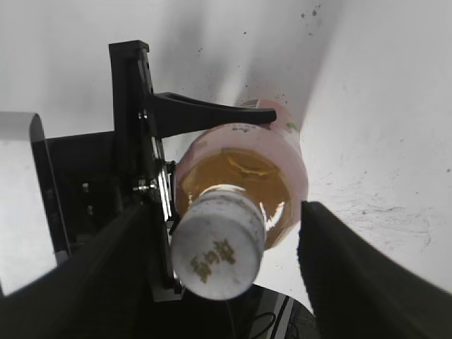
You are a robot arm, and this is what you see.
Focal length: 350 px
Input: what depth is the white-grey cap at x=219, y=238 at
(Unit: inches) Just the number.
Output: 3.8
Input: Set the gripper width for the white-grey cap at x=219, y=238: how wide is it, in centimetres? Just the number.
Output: 2.6
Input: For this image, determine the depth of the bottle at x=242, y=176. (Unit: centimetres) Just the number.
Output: 13.1
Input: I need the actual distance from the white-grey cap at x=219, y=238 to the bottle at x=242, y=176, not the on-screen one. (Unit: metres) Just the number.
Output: 0.038
